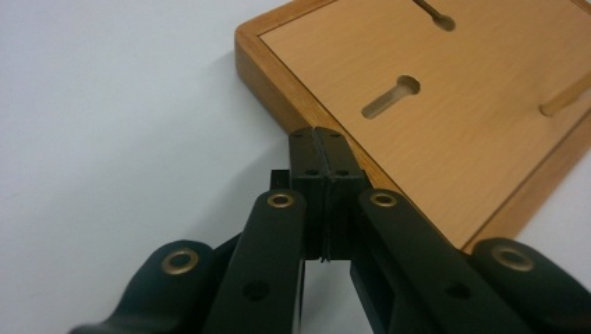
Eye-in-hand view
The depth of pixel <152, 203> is eleven centimetres.
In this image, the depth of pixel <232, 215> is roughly eleven centimetres.
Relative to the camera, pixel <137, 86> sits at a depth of twelve centimetres.
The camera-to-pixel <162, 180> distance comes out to eleven centimetres.
